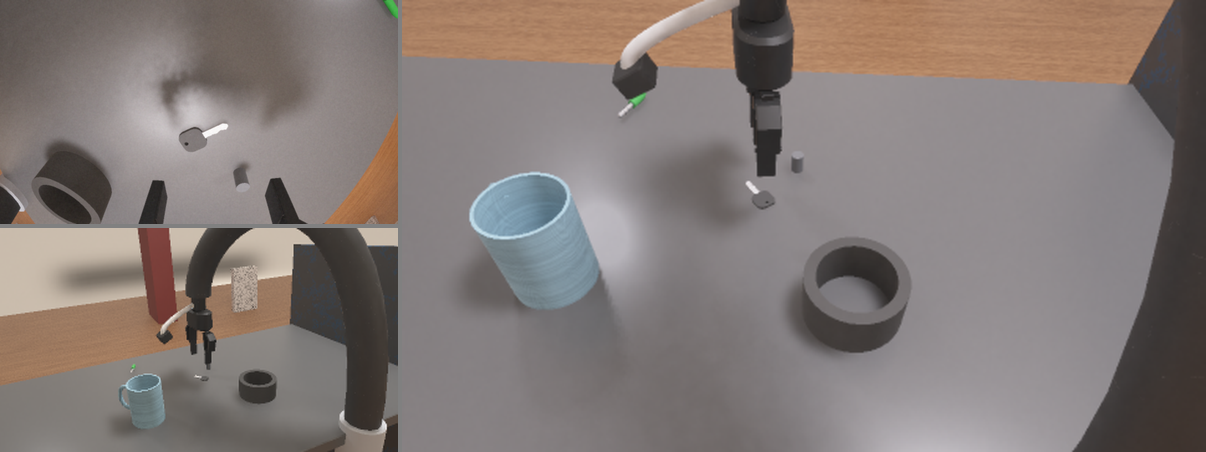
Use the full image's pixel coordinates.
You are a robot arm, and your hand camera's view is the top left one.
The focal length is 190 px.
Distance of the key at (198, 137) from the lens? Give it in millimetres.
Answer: 180
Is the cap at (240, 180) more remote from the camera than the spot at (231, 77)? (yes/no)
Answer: Yes.
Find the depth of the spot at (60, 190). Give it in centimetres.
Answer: 21.1
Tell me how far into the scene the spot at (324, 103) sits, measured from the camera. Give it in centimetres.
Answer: 16.9
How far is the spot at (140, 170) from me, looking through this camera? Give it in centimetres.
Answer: 20.5
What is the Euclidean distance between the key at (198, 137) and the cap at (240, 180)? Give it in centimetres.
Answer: 6.3
